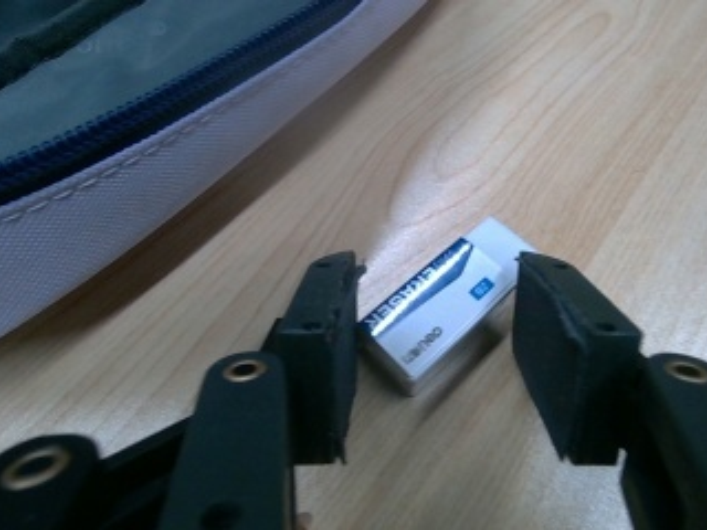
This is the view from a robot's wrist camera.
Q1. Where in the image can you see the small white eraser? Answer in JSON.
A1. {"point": [436, 303]}

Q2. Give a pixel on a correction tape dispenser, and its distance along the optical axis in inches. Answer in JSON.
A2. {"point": null, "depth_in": null}

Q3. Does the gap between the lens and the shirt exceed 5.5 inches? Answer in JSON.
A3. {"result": null}

